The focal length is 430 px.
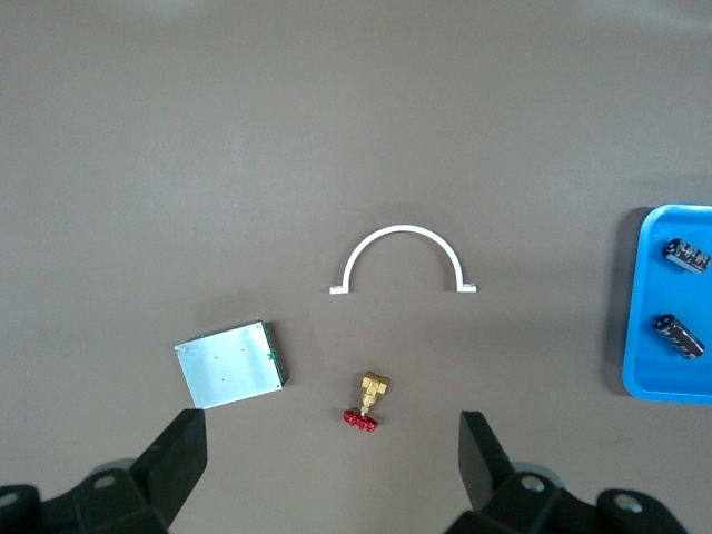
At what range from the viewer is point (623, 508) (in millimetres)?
93

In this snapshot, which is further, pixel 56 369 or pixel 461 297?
pixel 56 369

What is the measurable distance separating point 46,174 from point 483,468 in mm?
725

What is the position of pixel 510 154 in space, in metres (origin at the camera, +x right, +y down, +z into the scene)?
(0.204, -0.159, 0.582)

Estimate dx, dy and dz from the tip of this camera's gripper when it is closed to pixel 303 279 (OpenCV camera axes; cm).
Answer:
(-7.0, -5.1, 45.2)

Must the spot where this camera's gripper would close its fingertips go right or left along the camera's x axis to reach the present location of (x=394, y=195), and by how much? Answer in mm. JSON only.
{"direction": "right", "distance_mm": 58}

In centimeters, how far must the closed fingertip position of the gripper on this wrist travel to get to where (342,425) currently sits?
50.2

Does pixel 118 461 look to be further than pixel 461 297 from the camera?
Yes

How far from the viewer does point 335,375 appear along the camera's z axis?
630mm

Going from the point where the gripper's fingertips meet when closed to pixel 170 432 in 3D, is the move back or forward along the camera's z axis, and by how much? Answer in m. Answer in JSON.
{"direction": "back", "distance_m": 0.032}

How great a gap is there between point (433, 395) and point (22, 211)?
2.157ft

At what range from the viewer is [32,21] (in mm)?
595

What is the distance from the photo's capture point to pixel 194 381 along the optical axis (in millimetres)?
604

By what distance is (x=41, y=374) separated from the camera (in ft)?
2.141

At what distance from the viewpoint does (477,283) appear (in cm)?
60.3

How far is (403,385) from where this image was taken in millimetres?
626

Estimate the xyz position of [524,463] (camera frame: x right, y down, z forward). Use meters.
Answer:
(0.240, 0.279, 0.624)

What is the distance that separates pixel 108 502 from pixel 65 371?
68.5 centimetres

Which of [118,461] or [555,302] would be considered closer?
[555,302]

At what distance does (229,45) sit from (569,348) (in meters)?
0.633

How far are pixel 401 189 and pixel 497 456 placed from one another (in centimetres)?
50.4

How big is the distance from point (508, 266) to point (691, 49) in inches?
14.18

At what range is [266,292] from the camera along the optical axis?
0.621m

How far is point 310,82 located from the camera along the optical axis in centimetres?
58.6

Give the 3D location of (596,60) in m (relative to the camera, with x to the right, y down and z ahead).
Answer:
(0.313, -0.278, 0.563)
